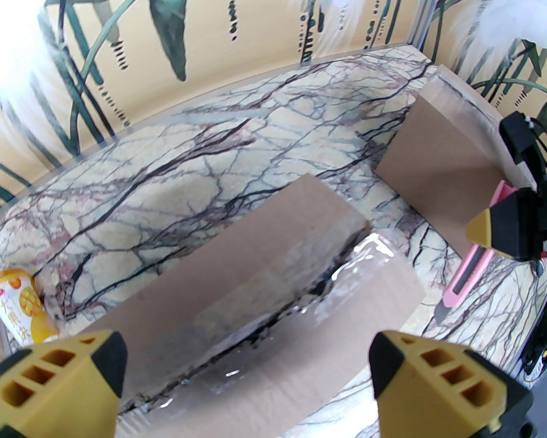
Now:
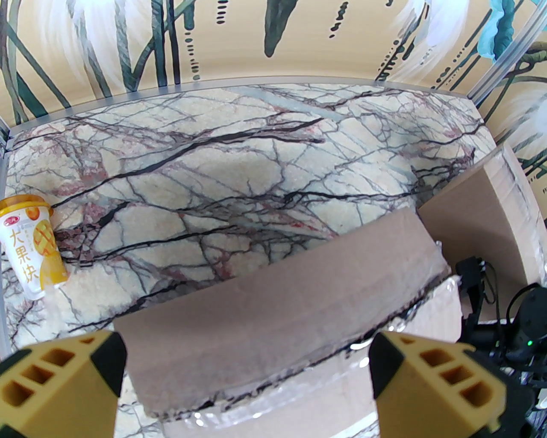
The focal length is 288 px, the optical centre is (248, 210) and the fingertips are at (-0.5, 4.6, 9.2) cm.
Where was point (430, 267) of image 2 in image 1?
[346, 229]
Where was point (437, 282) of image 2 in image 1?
[356, 244]
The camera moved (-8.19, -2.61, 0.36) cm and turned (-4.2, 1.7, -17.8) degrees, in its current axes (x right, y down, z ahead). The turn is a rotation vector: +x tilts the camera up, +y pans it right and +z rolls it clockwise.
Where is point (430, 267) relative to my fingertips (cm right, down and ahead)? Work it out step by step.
In image 1: (346, 229)
Lens distortion: too large to triangulate
Depth by eye ≈ 17.4 cm
Right of the camera ≈ 13.5 cm
Down from the camera ≈ 4.3 cm
From the fingertips = (right, down, depth) - fingertips = (13.5, 4.3, 17.4) - (-0.5, 4.6, 9.2) = (14.0, -0.3, 8.2) cm
If I closed now, would that point be between the fingertips? no
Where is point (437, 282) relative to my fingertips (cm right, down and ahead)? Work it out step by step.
In image 1: (356, 244)
Lens distortion: too large to triangulate
Depth by eye ≈ 16.7 cm
Right of the camera ≈ 13.8 cm
Down from the camera ≈ 5.3 cm
From the fingertips = (right, down, depth) - fingertips = (13.8, 5.3, 16.7) - (-0.5, 4.6, 9.2) = (14.3, 0.7, 7.5) cm
If I closed now, would that point be between the fingertips? no
